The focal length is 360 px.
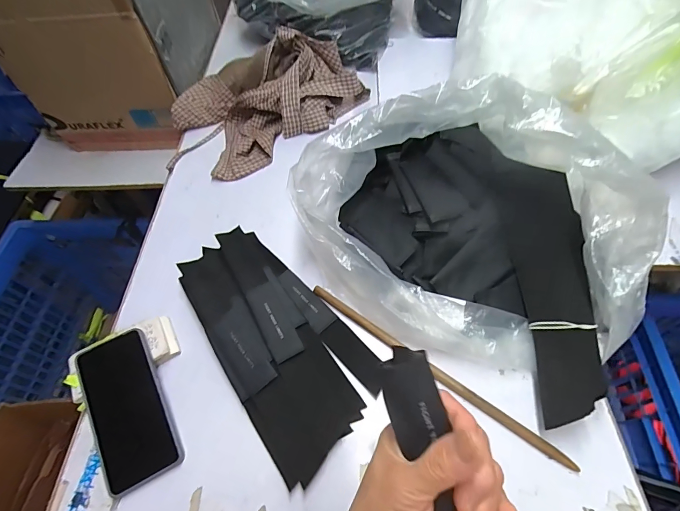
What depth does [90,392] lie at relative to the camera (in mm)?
419

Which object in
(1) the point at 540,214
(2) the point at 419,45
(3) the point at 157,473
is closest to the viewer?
(3) the point at 157,473

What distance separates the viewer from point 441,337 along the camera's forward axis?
0.426 m

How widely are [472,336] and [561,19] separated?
1.588 feet

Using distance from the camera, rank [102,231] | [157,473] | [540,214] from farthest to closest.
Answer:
1. [102,231]
2. [540,214]
3. [157,473]

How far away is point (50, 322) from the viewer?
3.466 feet

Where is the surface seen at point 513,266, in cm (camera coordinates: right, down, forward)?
(22.5, 1.4, 46.9)

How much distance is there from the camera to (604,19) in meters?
0.502

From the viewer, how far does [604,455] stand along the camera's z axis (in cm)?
37.9

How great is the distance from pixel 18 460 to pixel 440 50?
121.7 cm

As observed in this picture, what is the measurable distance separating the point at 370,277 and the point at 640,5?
0.523m

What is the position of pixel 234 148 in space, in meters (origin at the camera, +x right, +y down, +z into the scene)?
(-0.193, -0.196, 0.662)

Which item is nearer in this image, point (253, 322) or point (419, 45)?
point (253, 322)

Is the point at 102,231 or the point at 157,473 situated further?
the point at 102,231

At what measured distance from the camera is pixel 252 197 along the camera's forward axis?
61.5 cm

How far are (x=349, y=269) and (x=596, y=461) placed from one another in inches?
13.07

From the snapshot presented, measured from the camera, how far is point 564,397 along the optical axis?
1.257 ft

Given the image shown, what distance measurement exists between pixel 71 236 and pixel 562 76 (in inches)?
47.94

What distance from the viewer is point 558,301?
0.446 metres

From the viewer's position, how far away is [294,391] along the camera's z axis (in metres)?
0.417

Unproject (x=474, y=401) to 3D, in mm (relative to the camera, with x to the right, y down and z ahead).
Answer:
(154, 167, 413)

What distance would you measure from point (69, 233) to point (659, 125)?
1329 millimetres

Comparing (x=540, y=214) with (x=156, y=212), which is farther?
(x=156, y=212)
